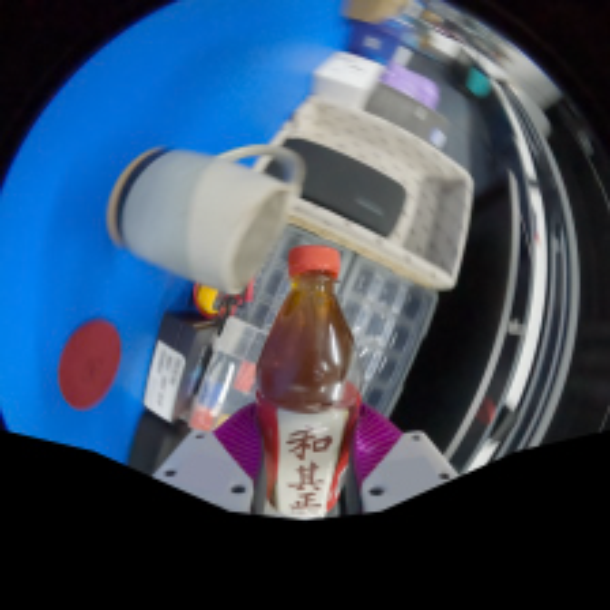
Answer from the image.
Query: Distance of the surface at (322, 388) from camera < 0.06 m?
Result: nope
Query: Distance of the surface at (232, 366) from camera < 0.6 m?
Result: yep
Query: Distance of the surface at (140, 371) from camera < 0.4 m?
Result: yep
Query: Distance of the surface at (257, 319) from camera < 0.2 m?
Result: nope
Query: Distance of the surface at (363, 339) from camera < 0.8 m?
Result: yep
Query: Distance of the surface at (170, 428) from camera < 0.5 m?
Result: yep
